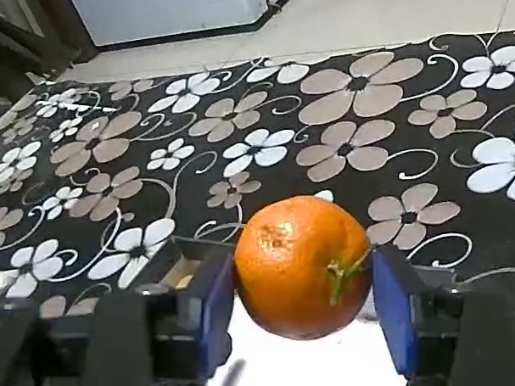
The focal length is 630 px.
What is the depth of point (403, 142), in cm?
41.9
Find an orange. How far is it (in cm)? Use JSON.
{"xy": [300, 259], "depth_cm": 13.2}
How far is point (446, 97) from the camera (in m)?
0.445
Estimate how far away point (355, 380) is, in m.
0.267
